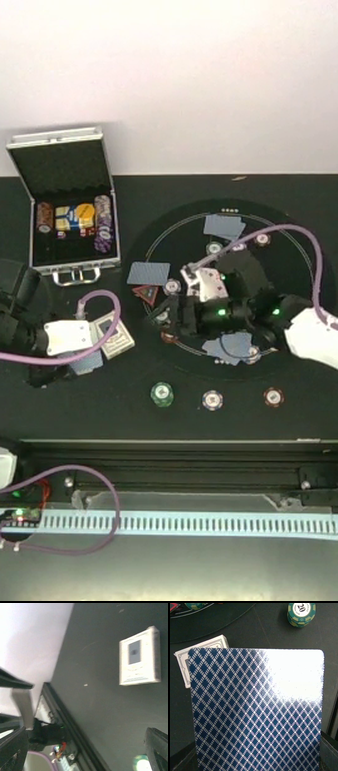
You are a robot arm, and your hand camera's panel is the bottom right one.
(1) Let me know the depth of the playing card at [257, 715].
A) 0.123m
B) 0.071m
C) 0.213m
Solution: B) 0.071m
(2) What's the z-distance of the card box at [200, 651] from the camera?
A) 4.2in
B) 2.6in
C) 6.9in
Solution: B) 2.6in
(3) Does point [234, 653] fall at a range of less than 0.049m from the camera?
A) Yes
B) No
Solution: B) No
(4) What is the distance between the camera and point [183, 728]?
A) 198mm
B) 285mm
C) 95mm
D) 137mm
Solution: B) 285mm
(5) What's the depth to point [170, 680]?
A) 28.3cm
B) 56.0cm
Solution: A) 28.3cm
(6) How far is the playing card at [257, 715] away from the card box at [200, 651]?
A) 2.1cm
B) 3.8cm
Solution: B) 3.8cm
